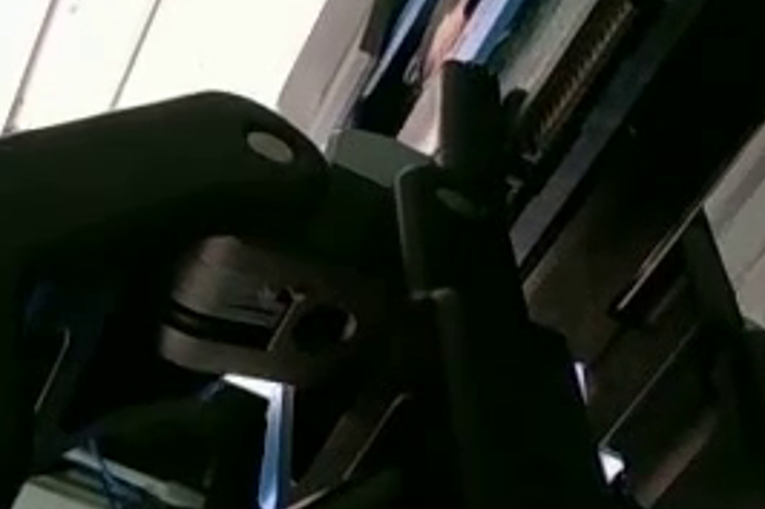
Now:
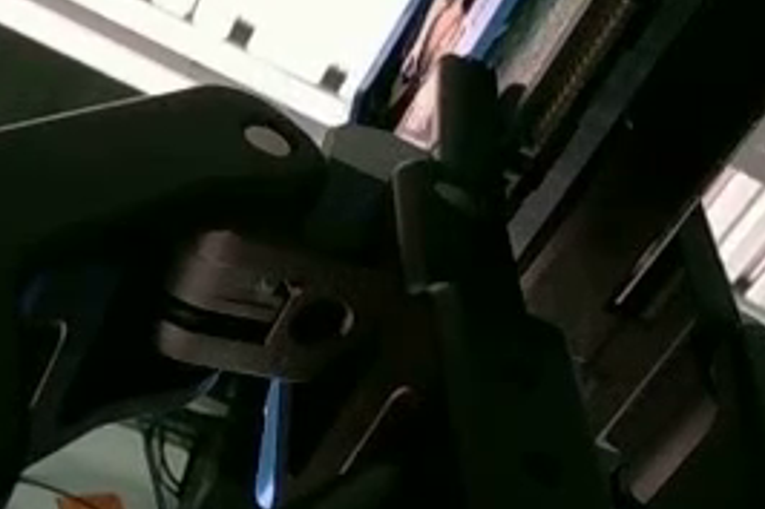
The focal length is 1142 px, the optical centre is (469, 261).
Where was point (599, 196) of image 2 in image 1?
moved
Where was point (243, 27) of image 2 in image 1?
hidden
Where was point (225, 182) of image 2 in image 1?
on the gripper
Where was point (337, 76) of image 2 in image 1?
hidden
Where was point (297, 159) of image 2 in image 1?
on the gripper
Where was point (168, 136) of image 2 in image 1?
on the gripper
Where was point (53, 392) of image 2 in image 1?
on the gripper
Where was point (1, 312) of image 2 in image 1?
on the gripper
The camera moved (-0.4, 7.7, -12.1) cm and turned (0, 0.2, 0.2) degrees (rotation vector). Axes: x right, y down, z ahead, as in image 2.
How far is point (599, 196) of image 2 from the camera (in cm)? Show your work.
In image 1: it moved, so can't triangulate
Depth ~ 13.3 cm
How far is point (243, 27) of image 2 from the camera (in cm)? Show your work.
In image 1: hidden, so can't triangulate
Depth ~ 44.5 cm
